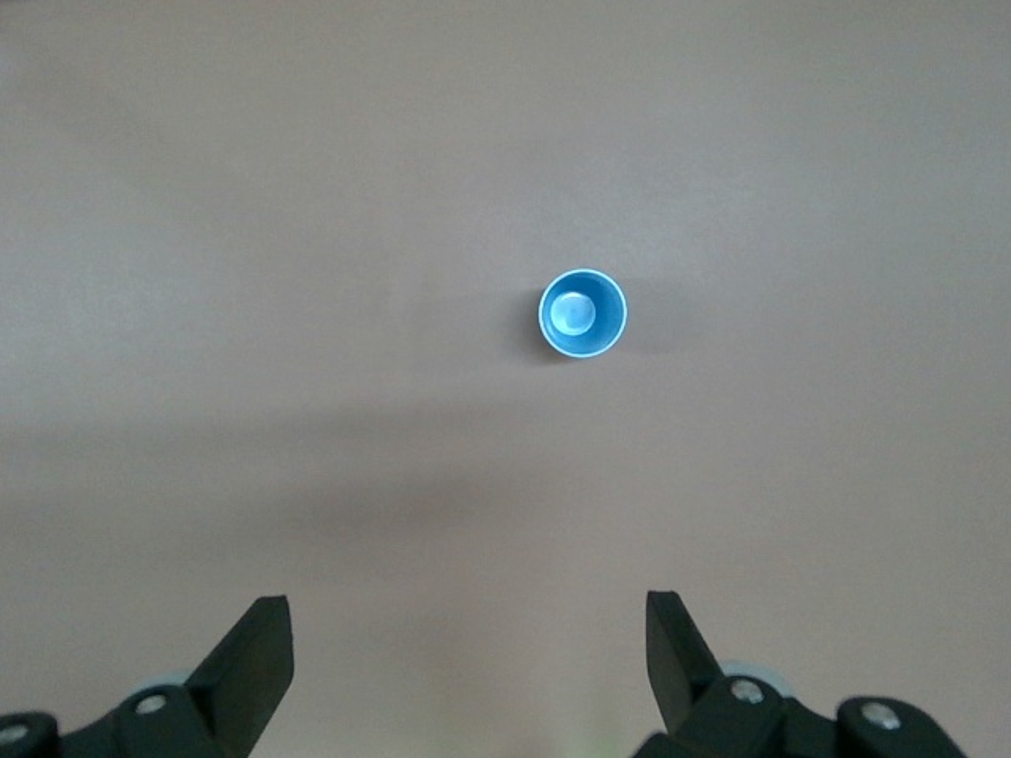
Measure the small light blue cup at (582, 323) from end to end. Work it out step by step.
Physical span ≈ 8.7 cm
Edge pixels: (582, 269), (582, 357)
Apparent span = 357 - 269 = 88 px
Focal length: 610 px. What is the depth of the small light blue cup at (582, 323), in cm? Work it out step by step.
Depth = focal length × physical span / apparent span = 610 × 8.7 / 88 = 60.3 cm
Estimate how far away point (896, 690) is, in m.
0.696
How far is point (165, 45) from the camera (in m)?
0.625
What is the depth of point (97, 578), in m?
0.707
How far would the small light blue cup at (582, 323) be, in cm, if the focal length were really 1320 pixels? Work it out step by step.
Depth = focal length × physical span / apparent span = 1320 × 8.7 / 88 = 130.5 cm
